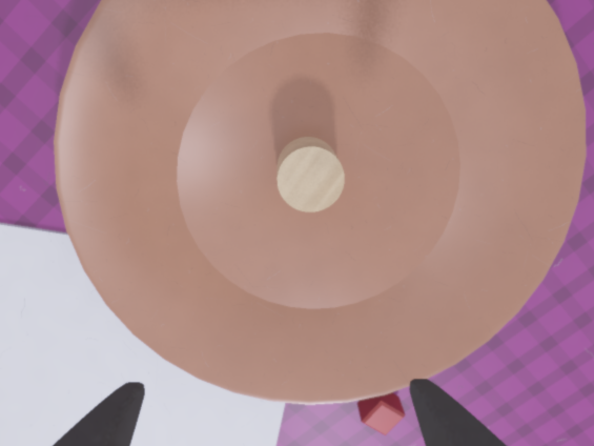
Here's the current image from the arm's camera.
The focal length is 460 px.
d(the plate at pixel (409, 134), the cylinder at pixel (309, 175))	58 mm
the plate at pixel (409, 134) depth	229 mm
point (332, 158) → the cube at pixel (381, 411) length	158 mm
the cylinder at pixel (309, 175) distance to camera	208 mm
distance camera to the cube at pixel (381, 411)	273 mm
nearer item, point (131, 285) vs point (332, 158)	Point (332, 158)
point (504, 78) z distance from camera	214 mm
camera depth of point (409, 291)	257 mm
